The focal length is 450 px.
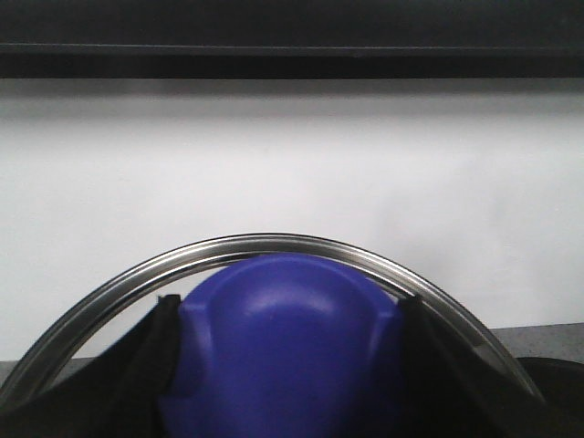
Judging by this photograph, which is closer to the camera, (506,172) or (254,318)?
(254,318)

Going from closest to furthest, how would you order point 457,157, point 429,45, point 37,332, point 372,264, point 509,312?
point 372,264, point 429,45, point 457,157, point 37,332, point 509,312

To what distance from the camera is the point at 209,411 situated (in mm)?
98

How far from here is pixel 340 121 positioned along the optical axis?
40.6 centimetres

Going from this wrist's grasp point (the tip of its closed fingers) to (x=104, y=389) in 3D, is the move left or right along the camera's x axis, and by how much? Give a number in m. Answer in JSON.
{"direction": "left", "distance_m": 0.033}

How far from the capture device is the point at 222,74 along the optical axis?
314 millimetres

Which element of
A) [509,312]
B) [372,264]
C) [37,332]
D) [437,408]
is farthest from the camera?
[509,312]

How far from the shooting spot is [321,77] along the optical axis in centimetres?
32.4

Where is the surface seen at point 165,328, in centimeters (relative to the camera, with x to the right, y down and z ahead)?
(-2.8, 2.9, 10.1)

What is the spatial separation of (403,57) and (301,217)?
182 mm

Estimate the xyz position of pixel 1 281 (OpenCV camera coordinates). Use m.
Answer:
(-0.280, 0.077, 0.436)

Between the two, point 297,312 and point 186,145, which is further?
point 186,145

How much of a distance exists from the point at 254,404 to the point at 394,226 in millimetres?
368

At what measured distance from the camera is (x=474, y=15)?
0.333m

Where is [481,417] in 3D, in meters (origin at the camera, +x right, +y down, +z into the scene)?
(0.034, 0.039, 0.081)

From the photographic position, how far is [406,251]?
1.534 ft

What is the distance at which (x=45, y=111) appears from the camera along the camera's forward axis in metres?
0.374

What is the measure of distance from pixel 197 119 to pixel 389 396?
326 mm

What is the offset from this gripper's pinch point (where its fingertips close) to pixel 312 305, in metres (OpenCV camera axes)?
(0.006, -0.006, 0.000)

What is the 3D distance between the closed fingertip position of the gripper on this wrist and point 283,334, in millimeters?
4

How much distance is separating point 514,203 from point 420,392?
40.9 cm

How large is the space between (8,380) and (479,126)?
0.403 m

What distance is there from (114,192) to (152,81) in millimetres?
108

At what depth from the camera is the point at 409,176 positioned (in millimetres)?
434

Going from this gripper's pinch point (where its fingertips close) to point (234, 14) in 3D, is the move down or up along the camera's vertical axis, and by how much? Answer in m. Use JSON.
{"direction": "up", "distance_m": 0.163}

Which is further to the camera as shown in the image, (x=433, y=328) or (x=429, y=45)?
(x=429, y=45)

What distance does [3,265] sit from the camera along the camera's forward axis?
0.428 m
